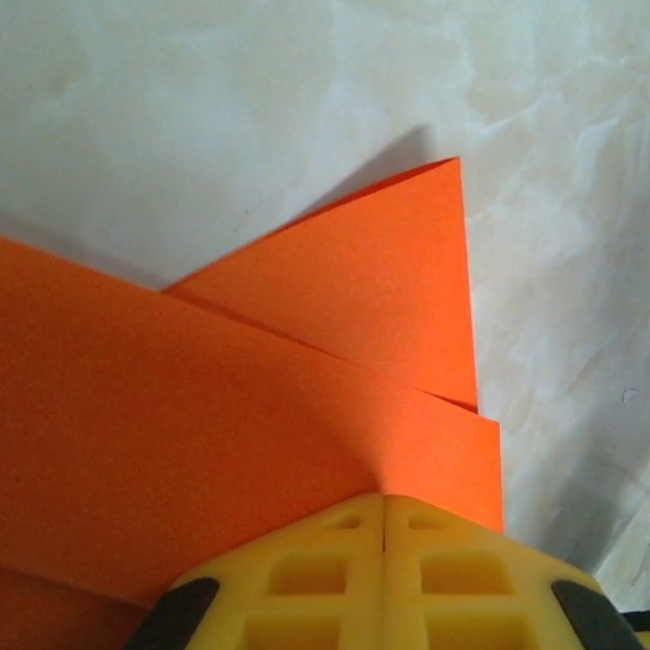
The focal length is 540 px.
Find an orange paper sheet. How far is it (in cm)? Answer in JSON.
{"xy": [139, 432], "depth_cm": 5.7}
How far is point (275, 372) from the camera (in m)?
0.067
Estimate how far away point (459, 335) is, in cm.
9.4
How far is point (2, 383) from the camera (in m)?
0.047
